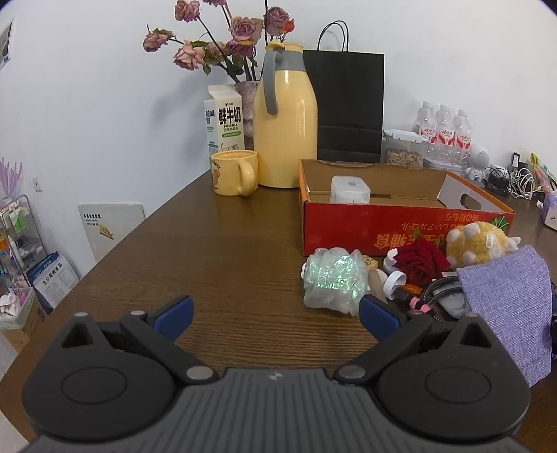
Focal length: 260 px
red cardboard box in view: yes
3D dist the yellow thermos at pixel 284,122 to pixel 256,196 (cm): 16
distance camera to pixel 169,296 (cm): 25
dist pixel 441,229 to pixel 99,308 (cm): 42
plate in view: no
